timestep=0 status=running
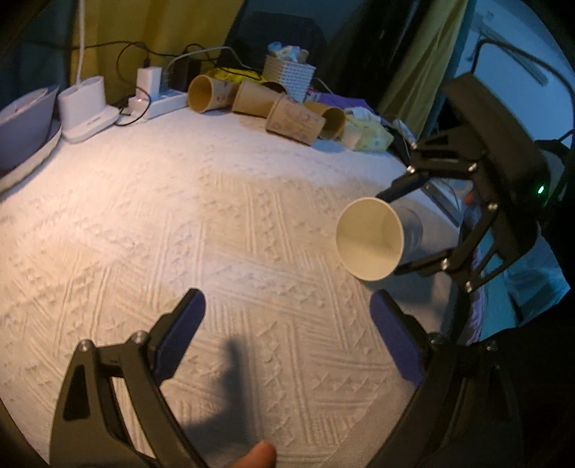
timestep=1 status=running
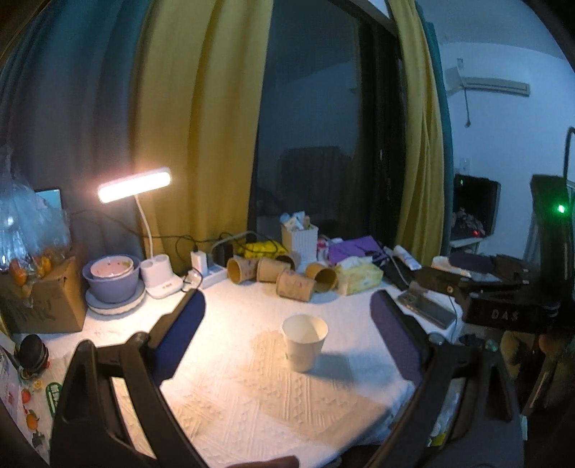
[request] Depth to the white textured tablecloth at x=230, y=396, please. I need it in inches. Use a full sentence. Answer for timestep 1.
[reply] The distance between the camera and the white textured tablecloth at x=230, y=396 comes out to 10.0 inches.
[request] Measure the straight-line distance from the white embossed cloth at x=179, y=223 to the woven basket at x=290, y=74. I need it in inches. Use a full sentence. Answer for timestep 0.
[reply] The distance separating the white embossed cloth at x=179, y=223 and the woven basket at x=290, y=74 is roughly 17.6 inches.
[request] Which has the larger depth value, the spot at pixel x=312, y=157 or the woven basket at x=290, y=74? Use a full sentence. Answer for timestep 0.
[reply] Between the spot at pixel x=312, y=157 and the woven basket at x=290, y=74, the more distant from the lens is the woven basket at x=290, y=74.
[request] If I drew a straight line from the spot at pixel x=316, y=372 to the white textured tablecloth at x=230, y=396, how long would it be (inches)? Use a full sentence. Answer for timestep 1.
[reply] distance from the spot at pixel x=316, y=372 to the white textured tablecloth at x=230, y=396 is roughly 5.7 inches
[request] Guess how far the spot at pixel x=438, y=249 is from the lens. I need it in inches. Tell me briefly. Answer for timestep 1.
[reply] The depth of the spot at pixel x=438, y=249 is 42.1 inches.
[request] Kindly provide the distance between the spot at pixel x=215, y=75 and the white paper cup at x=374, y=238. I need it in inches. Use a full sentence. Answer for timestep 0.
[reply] The distance of the spot at pixel x=215, y=75 from the white paper cup at x=374, y=238 is about 17.9 inches.
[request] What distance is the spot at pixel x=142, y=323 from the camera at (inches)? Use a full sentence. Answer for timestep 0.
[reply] Seen from the camera, the spot at pixel x=142, y=323 lies at a depth of 4.4 inches.
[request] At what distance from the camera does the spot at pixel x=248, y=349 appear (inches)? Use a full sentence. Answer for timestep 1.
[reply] The distance between the camera and the spot at pixel x=248, y=349 comes out to 14.2 inches.
